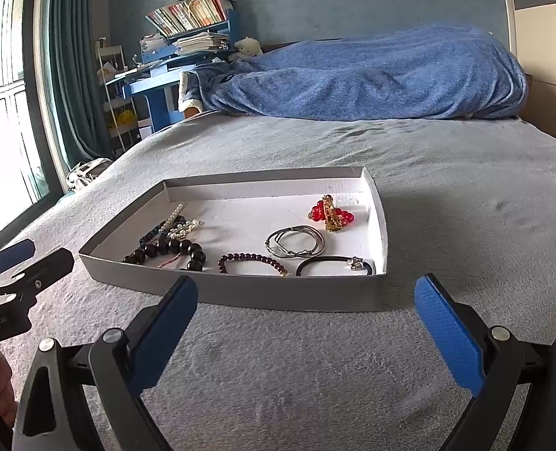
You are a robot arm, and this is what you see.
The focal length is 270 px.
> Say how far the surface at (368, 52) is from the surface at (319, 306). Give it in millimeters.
1103 millimeters
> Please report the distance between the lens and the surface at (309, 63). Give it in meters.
1.022 meters
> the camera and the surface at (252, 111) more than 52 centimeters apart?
yes
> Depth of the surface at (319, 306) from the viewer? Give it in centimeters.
18.2 centimeters
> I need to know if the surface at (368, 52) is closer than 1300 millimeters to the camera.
yes
